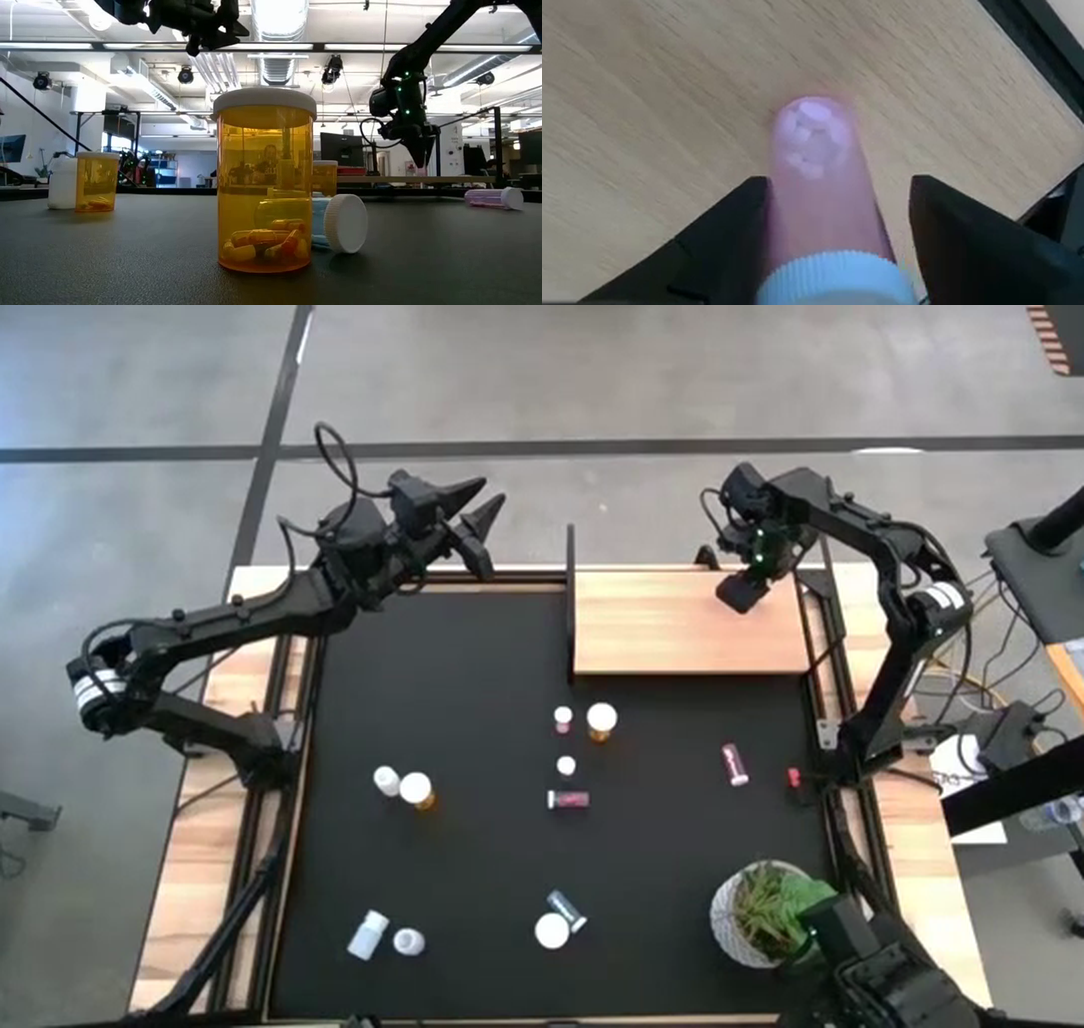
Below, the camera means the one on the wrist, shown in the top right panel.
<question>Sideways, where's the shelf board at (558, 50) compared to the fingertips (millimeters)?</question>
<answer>left by 68 millimeters</answer>
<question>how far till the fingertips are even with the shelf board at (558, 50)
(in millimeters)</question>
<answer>14 millimeters</answer>
